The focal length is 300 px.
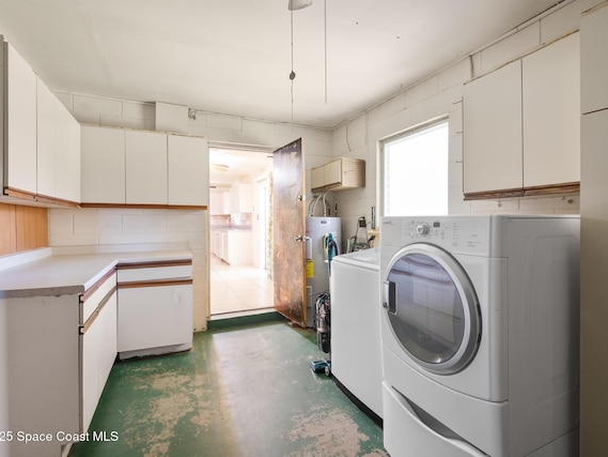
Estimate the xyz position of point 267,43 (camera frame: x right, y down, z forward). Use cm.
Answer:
(-26, -132, 214)

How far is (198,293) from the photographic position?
3.31m

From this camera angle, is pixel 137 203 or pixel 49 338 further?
pixel 137 203

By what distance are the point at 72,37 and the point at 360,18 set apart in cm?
197

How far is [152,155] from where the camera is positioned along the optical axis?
295 centimetres

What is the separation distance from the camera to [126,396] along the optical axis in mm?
2103

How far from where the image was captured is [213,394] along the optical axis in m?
2.10

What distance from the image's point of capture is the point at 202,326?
3338mm

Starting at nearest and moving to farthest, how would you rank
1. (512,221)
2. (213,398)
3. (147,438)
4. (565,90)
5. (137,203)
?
(512,221) < (565,90) < (147,438) < (213,398) < (137,203)

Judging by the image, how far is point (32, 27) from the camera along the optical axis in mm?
2008

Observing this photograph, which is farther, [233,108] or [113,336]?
[233,108]

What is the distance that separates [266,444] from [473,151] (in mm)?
2082

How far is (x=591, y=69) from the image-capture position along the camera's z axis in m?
1.12

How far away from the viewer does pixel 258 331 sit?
10.9ft

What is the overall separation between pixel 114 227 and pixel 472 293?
127 inches

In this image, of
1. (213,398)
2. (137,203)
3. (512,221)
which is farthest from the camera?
(137,203)

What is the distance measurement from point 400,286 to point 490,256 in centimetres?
47

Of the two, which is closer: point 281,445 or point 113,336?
point 281,445

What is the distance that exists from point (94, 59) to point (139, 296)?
1.92m

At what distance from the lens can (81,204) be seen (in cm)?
276

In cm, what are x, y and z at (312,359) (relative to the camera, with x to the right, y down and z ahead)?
(8, 114, 259)

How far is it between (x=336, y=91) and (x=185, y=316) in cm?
257

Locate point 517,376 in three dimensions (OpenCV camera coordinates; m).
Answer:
(0.77, 0.53, 1.04)
